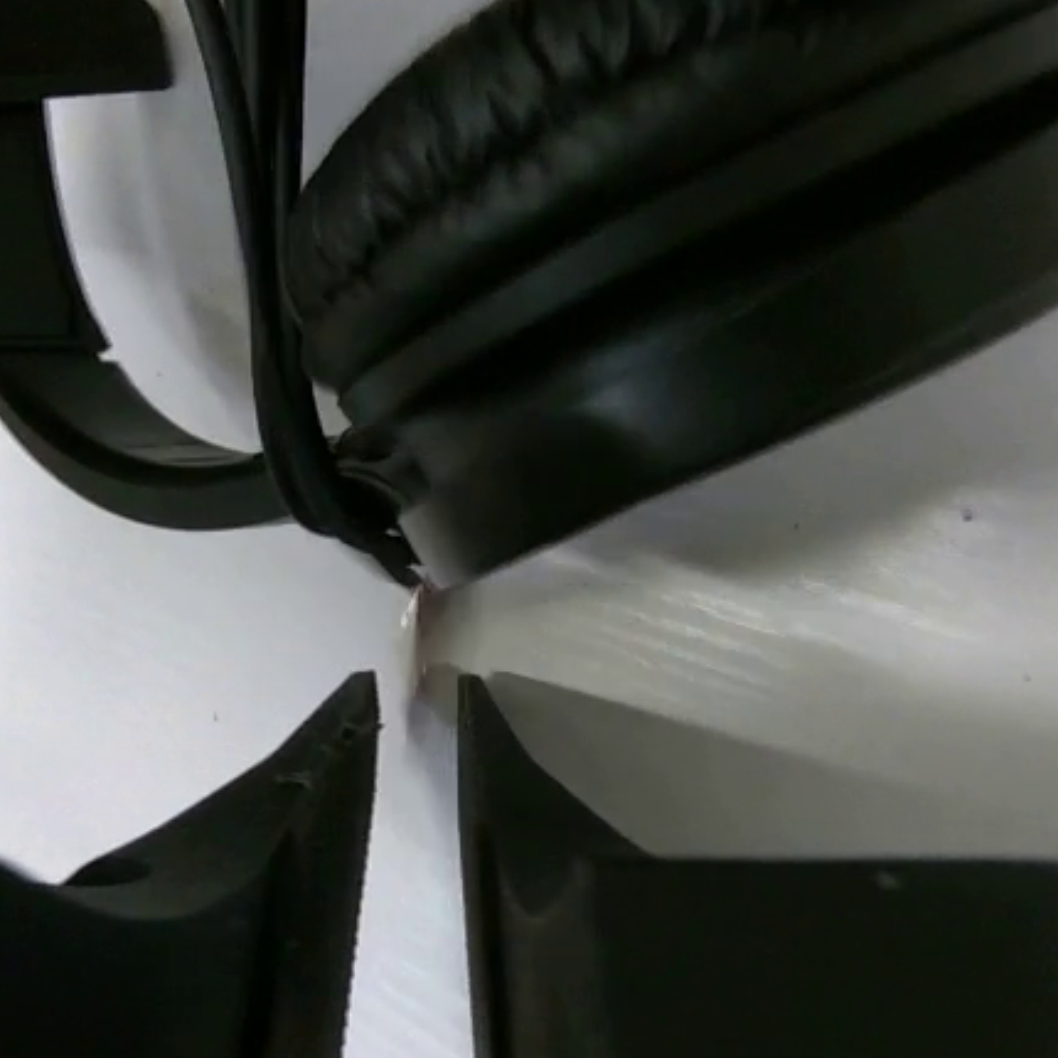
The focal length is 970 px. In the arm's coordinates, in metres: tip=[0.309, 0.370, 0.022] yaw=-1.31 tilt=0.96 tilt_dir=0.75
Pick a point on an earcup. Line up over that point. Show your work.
Earcup: pixel (559, 109)
Spot straight below the gripper: (443, 692)
Gap right in the picture: about 0.055 m
Gap up in the picture: about 0.057 m
Picture right, in the arm's axes = (cos(yaw), sin(yaw)) = (cos(-1.31), sin(-1.31)) = (0.258, -0.966)
Picture up, in the arm's axes = (-sin(yaw), cos(yaw)) = (0.966, 0.258)
Move = gap right * picture right + gap up * picture up = 0.055 * (0.258, -0.966) + 0.057 * (0.966, 0.258) = (0.069, -0.038) m
Target = tip + move = (0.309, 0.370) + (0.069, -0.038) = (0.378, 0.332) m
Distance to move = sqrt(0.069^2 + (-0.038)^2) = 0.079 m
Lined up already (within 0.02 m)? 0.079 >= 0.02, so no
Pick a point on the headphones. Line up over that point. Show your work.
Headphones: pixel (636, 237)
Spot straight below the gripper: (443, 692)
Gap right in the picture: about 0.059 m
Gap up in the picture: about 0.048 m
Picture right, in the arm's axes = (cos(yaw), sin(yaw)) = (cos(-1.31), sin(-1.31)) = (0.258, -0.966)
Picture up, in the arm's axes = (-sin(yaw), cos(yaw)) = (0.966, 0.258)
Move = gap right * picture right + gap up * picture up = 0.059 * (0.258, -0.966) + 0.048 * (0.966, 0.258) = (0.062, -0.045) m
Target = tip + move = (0.309, 0.370) + (0.062, -0.045) = (0.371, 0.325) m
Distance to move = sqrt(0.062^2 + (-0.045)^2) = 0.077 m
Lined up already (within 0.02 m)? 0.077 >= 0.02, so no
